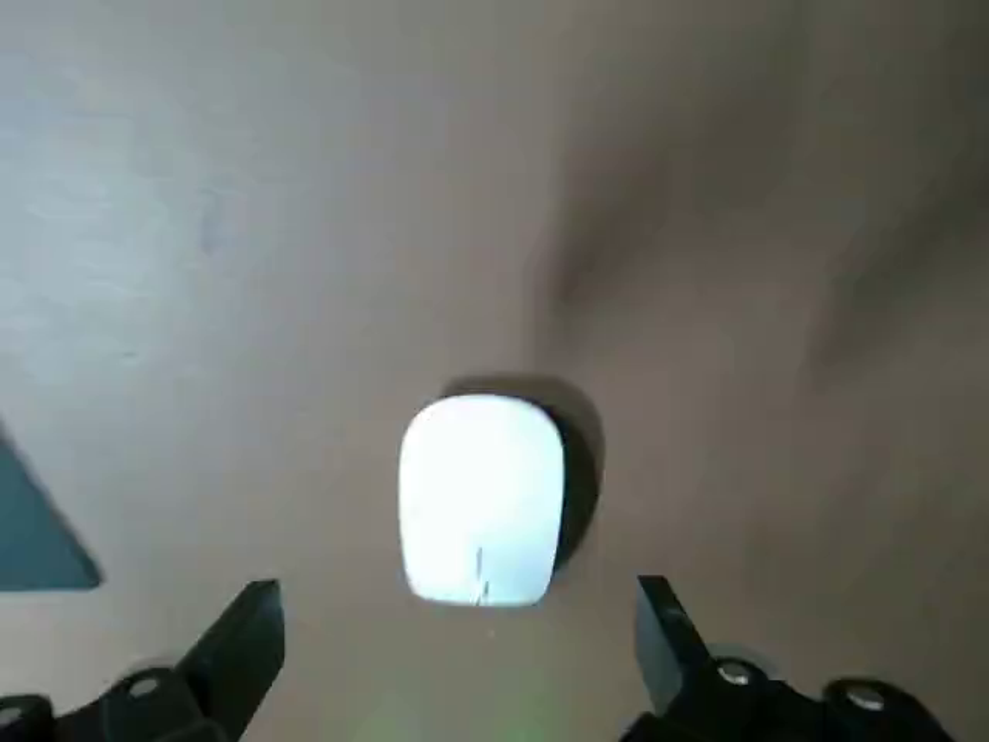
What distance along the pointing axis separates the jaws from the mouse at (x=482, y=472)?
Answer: Projected onto the approach axis, the distance from the fingertips to the mouse at (x=482, y=472) comes to 54 millimeters.
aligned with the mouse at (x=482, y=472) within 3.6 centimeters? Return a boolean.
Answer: True
